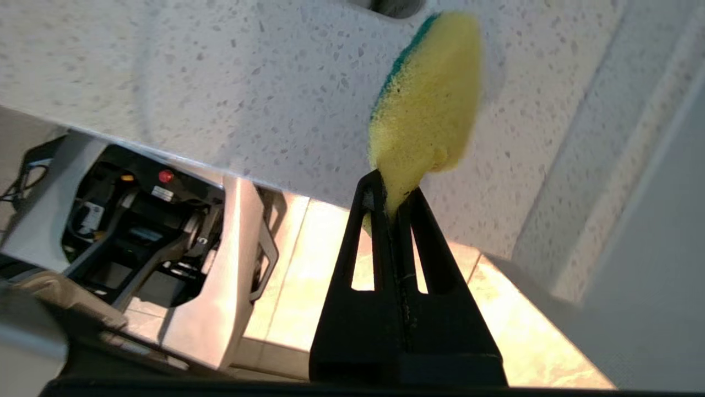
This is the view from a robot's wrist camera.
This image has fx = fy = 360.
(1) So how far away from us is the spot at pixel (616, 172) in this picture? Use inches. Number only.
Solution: 6.3
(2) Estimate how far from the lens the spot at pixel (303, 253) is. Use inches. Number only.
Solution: 46.6
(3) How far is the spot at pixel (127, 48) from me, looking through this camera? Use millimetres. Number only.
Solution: 180
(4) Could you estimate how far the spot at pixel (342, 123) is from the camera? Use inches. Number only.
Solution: 7.7
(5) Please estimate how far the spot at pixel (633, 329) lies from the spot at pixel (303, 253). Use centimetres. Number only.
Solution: 108.2
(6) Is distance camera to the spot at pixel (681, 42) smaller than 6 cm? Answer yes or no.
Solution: No.
